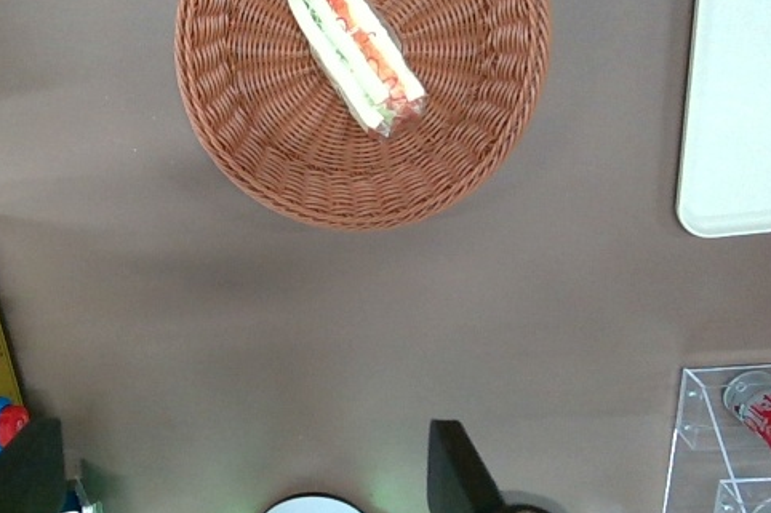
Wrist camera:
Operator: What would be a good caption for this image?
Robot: A wrapped sandwich rests in a woven basket above an open stretch of plain tabletop.
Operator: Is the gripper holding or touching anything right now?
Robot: No, it doesn't appear to be holding or touching anything.
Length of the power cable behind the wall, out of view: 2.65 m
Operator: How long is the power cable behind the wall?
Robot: The power cable is 2.65 m long.
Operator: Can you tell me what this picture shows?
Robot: A grey-brown surface seen from above holds a round brown wicker basket with a wrapped sandwich in it, a pale tray, a clear rack with a red-and-silver can, and a few partly visible items at the left and bottom edges.
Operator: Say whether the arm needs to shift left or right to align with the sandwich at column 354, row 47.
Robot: right
